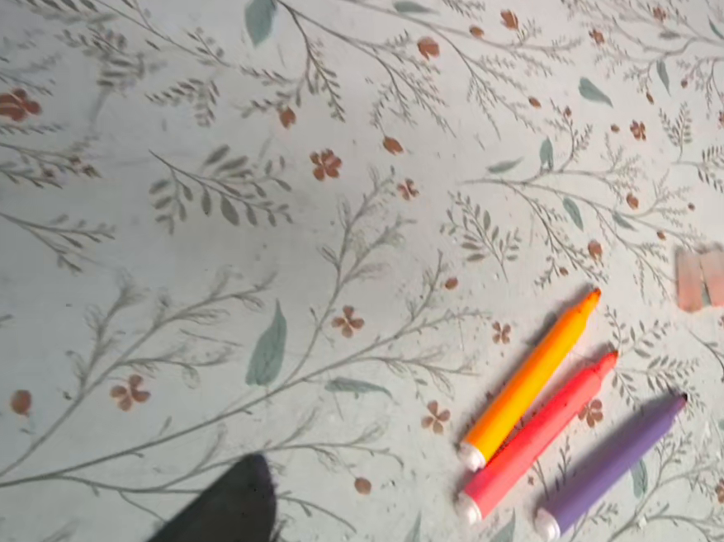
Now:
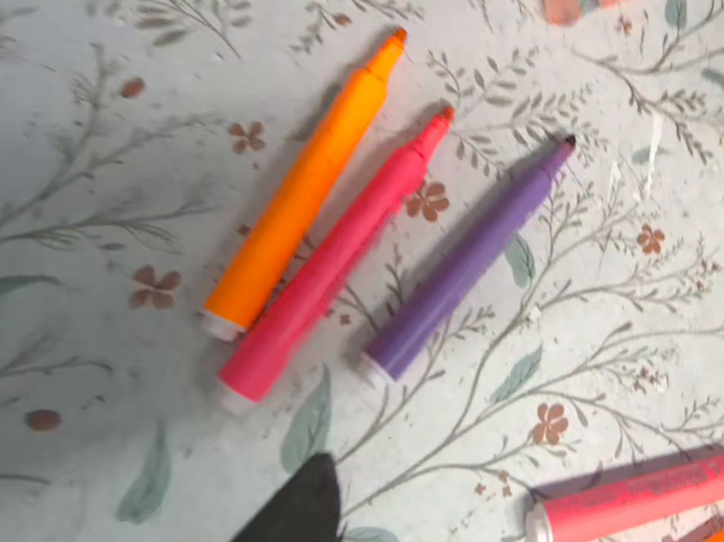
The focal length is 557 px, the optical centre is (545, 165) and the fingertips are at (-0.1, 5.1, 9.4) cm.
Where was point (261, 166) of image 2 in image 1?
[505, 354]
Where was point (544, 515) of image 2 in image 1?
out of view
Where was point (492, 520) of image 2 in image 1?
out of view
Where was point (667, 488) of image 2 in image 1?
out of view
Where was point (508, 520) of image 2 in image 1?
out of view
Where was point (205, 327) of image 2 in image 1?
[461, 455]
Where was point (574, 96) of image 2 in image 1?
[688, 364]
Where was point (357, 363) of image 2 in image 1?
[535, 516]
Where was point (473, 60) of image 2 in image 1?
[631, 320]
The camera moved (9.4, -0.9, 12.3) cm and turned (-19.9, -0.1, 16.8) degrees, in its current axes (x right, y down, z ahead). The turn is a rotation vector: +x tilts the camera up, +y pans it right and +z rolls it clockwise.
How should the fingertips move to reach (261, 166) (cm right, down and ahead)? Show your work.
In image 1: (505, 354)
Lens distortion: small
Without the rotation = (505, 354) rotated by (19.9, 0.1, -16.8) degrees = (534, 159)
Disparity in x = 534 - 261 = 273 px
Pixels from centre = 534 - 545 = -11 px
Depth = (focal length * move right - pixels from centre * move ahead) / disparity = (557 * 9.4 - (-11) * 12.3) / 273 = (5235.8 - (-135.3)) / 273 = 5371.1 / 273 = 19.7 cm
Right of the camera = (x - centre x) * depth / focal length = (261 - 545) * 19.7 / 557 = -10.0 cm
Down from the camera = (y - centre y) * depth / focal length = (166 - 165) * 19.7 / 557 = 0.0 cm
From the fingertips = (right, down, depth) - fingertips = (-10.0, 0.0, 19.7) - (-0.1, 5.1, 9.4) = (-9.9, -5.1, 10.3) cm
Between the fingers? no
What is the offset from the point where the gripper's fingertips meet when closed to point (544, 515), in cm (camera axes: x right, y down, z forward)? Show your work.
In image 1: out of view, so can't triangulate
Depth: about 20.0 cm
Right of the camera: about -0.1 cm
Down from the camera: about 11.8 cm
From the fingertips = (right, down, depth) - fingertips = (-0.1, 11.8, 20.0) - (-0.1, 5.1, 9.4) = (0.0, 6.7, 10.6) cm
Between the fingers? no
